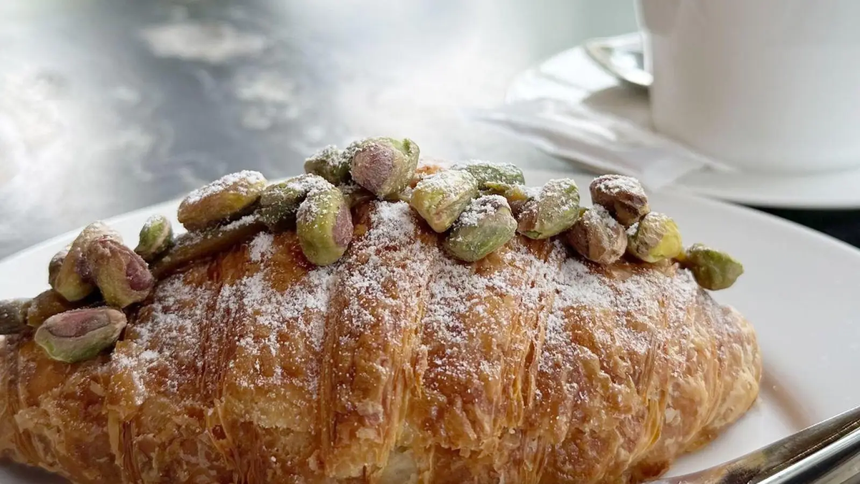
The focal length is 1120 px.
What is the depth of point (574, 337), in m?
0.22
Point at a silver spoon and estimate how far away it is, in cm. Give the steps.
Pixel: (621, 58)
Edge pixels: (591, 38), (652, 81)
Span in pixels = √((652 - 591)² + (81 - 38)²) = 75 px
Physical span ≈ 2.8 cm
Depth = focal length · physical span / span in pixels = 1120 · 2.8 / 75 = 41.8 cm
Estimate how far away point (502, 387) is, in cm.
21.2
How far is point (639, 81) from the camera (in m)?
0.40
